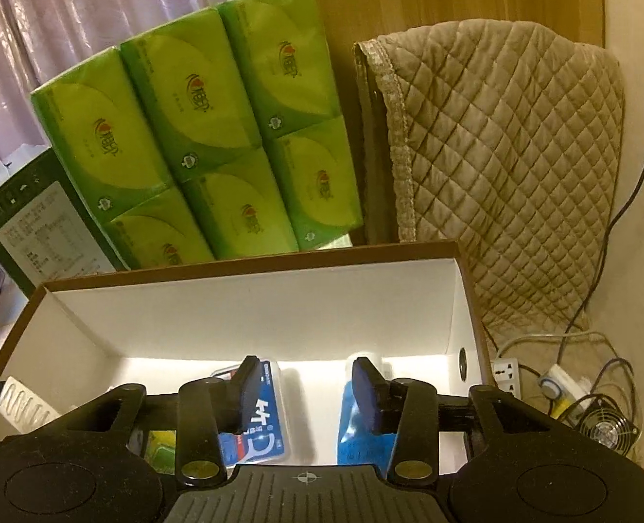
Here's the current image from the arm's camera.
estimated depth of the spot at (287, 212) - 35.8 centimeters
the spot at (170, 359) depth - 31.7 centimeters
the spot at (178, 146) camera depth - 27.1 centimeters
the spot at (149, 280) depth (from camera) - 23.6 centimeters
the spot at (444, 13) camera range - 34.4 centimeters
